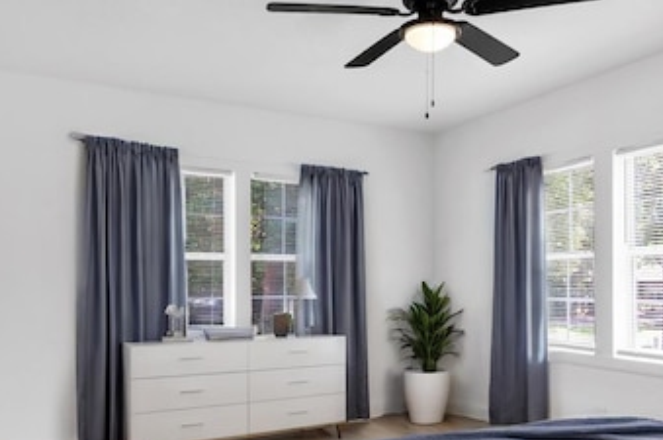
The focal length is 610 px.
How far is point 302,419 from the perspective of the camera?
4452 mm

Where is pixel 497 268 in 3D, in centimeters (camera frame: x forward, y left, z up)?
(477, -134, -40)

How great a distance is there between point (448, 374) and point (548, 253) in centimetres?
137

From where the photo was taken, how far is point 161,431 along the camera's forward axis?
12.9 ft

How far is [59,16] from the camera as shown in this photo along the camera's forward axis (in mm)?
3395

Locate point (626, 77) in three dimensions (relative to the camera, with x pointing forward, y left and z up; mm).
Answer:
(3984, -1939, 921)

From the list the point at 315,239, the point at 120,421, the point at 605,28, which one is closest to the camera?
the point at 605,28

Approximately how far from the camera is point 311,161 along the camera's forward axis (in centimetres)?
515

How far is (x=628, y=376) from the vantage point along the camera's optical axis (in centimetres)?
377

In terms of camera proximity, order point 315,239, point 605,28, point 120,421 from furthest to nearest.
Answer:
point 315,239
point 120,421
point 605,28

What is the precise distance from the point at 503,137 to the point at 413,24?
2503mm

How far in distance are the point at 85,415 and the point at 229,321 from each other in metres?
1.22

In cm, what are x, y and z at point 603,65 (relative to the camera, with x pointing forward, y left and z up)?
(398, -178, 99)

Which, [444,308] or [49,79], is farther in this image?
[444,308]

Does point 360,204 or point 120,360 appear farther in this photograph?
point 360,204

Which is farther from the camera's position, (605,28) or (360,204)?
(360,204)

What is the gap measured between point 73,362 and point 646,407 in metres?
3.80

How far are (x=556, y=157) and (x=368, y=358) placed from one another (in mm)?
2252

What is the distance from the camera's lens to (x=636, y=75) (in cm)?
392

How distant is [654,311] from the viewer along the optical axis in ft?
12.4

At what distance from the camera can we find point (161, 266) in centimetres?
441

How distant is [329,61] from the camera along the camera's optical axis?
3947mm

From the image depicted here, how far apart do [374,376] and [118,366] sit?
2161 millimetres
